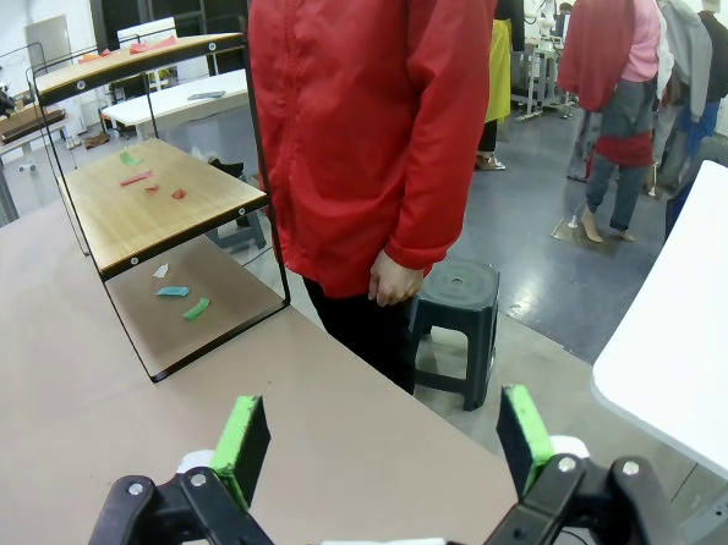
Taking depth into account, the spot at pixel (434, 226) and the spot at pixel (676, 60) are 9.3 ft apart.
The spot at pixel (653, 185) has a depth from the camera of 9.3 ft.
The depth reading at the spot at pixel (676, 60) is 7.0 ft.
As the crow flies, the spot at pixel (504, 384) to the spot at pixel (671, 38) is 8.2 ft.
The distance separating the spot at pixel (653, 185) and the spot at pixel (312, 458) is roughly 11.3 ft.
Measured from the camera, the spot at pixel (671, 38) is 6.8 ft away.
